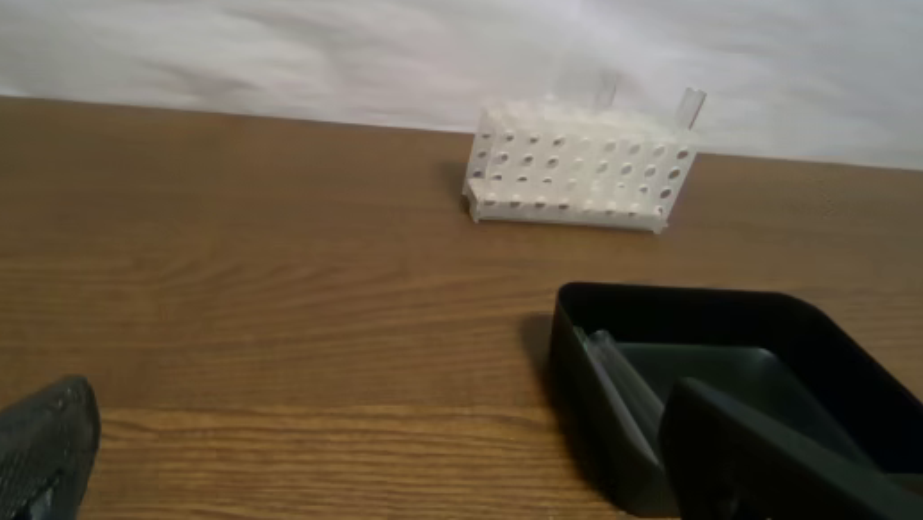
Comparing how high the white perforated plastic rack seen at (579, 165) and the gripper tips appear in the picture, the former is higher.
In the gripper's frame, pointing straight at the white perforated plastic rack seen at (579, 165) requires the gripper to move down.
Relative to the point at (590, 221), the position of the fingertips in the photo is lower.
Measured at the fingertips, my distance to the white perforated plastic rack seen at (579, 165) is 16.6 inches.
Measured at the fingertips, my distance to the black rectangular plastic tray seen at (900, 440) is 14.4 inches.
